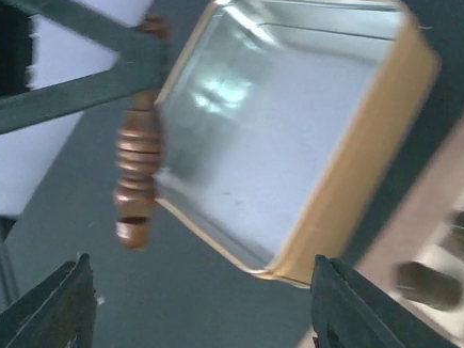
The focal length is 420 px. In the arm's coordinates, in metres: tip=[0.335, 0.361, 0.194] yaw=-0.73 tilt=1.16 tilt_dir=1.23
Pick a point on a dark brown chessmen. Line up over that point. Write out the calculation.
Dark brown chessmen: pixel (421, 284)
Spot straight below the gripper: (435, 344)
Offset right in the image ~ 0.019 m (measured parallel to the ground, though from here the point appears left of the landing spot)
Offset up in the image ~ 0.015 m
Image right, in the arm's axes = (cos(yaw), sin(yaw)) = (cos(-0.73), sin(-0.73)) = (0.745, -0.667)
Image up, in the arm's axes = (-sin(yaw), cos(yaw)) = (0.667, 0.745)
Move = offset right * image right + offset up * image up = 0.019 * (0.745, -0.667) + 0.015 * (0.667, 0.745) = (0.024, -0.001) m
Goal = tip + move = (0.335, 0.361) + (0.024, -0.001) = (0.359, 0.360) m
Distance to move = sqrt(0.024**2 + (-0.001)**2) = 0.024 m
Lined up already (within 0.02 m)? 0.024 >= 0.02, so no
